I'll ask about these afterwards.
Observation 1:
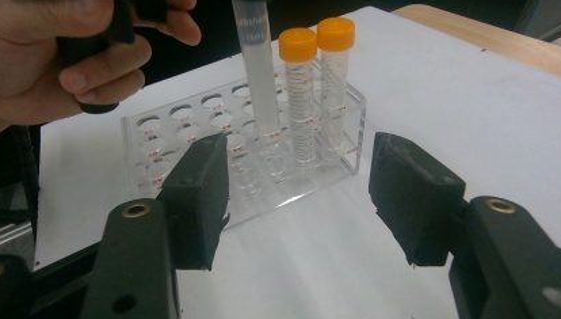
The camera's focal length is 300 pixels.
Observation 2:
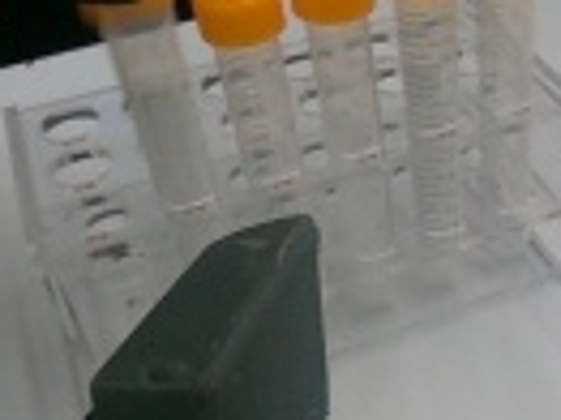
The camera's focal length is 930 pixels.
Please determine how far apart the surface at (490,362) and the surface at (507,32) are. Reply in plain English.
Close to 10.1 cm.

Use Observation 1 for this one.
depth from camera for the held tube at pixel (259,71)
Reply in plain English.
Estimated at 16.1 cm.

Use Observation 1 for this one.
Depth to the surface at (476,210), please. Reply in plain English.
It's about 7.0 cm away.

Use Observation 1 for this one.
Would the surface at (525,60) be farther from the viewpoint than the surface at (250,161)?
Yes

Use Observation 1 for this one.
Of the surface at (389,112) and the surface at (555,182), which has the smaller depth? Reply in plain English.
I'd say the surface at (555,182).

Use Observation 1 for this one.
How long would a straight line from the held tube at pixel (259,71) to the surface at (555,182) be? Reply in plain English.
Straight line: 22.6 cm.

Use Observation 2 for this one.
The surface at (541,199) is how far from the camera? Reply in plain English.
It's about 28.2 cm away.

